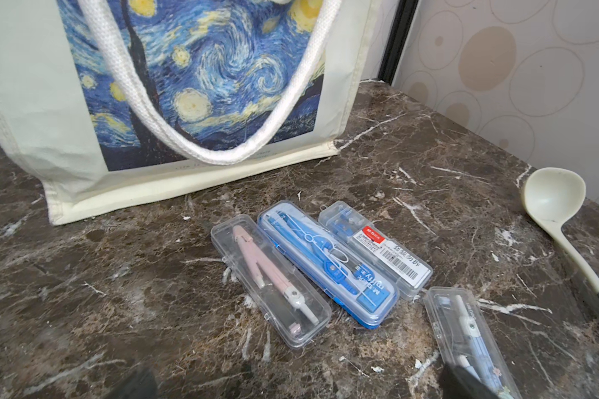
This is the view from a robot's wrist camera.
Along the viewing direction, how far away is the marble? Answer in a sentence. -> Along the camera's viewing axis, the marble is 227 mm out.
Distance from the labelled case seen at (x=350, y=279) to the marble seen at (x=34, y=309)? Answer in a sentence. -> Measured in 3D, the distance from the marble seen at (x=34, y=309) to the labelled case seen at (x=350, y=279) is 262 mm.
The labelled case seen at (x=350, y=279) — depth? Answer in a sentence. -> In camera coordinates, the labelled case seen at (x=350, y=279) has a depth of 263 mm.
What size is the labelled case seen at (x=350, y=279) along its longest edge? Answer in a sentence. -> At full length, the labelled case seen at (x=350, y=279) measures close to 157 mm.
